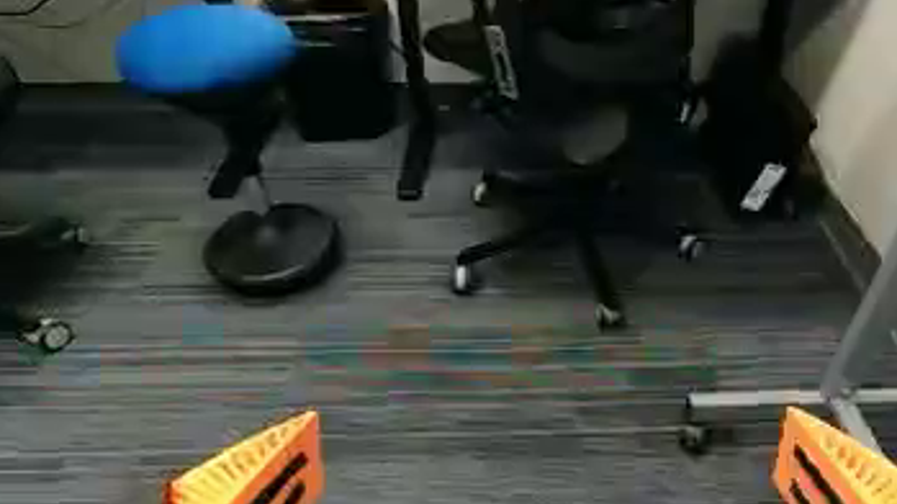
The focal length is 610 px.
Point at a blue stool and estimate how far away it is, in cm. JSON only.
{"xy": [212, 57], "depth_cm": 110.6}
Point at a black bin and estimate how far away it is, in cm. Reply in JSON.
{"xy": [337, 83], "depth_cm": 191.8}
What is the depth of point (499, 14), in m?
1.056
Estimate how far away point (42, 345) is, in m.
1.312
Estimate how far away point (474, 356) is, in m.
1.342
